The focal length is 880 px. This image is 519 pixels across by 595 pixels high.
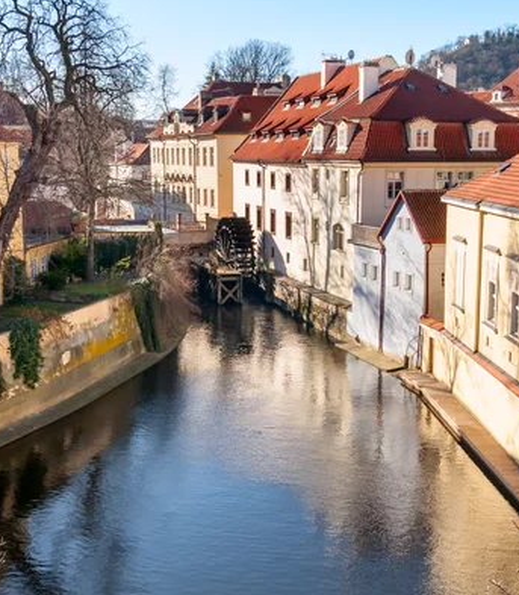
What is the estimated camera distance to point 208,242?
42238mm

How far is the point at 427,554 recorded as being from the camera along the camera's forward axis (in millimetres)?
13747

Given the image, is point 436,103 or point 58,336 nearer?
point 58,336

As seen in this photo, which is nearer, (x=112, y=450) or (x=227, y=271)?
(x=112, y=450)

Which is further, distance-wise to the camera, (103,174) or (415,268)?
(103,174)

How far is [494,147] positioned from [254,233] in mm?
14142

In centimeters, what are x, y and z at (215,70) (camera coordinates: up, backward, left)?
(1905, -7351, 368)

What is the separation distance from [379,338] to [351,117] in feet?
31.4

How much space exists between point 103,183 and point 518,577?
19.6 m

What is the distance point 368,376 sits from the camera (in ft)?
79.2

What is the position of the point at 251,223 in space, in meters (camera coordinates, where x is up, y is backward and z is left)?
(3.59, -42.61, 0.37)

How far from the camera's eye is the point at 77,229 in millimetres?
35909

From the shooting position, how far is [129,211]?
55.5 m

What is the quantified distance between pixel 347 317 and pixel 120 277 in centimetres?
760

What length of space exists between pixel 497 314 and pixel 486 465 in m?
3.03

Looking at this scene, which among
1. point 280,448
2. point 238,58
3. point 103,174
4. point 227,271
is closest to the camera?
point 280,448

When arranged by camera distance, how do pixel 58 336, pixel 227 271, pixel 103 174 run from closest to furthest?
pixel 58 336 < pixel 103 174 < pixel 227 271

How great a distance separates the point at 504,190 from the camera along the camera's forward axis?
1780 cm

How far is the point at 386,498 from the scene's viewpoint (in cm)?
1595

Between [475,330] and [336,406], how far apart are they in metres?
4.17

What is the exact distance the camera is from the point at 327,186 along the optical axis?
3233 centimetres

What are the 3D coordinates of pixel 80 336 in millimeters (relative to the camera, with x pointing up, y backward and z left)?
(-1040, -23293, 4731)

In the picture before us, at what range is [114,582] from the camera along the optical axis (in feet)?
42.8
